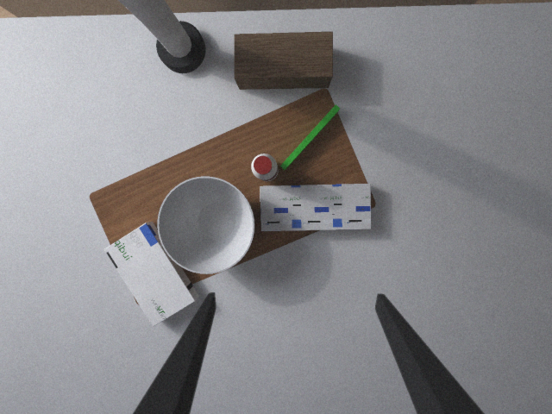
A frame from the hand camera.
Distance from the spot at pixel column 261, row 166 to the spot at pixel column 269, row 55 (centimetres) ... 20 cm
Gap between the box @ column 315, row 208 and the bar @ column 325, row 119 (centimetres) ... 3 cm
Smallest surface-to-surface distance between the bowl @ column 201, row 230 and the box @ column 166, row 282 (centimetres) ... 4 cm
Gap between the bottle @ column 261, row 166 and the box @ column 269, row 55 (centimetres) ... 13 cm
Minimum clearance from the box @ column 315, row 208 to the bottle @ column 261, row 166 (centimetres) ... 1 cm
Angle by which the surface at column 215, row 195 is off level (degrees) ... 46 degrees
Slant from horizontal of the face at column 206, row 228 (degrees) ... 0 degrees
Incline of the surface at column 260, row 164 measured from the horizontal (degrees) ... 0 degrees
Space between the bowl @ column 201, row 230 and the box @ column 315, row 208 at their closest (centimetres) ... 2 cm
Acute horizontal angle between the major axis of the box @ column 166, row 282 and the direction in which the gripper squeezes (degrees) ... 58 degrees
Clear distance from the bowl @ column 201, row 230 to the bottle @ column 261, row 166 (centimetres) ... 4 cm
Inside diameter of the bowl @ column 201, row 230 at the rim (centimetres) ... 16 cm
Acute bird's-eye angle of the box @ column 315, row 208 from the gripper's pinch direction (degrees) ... 2 degrees
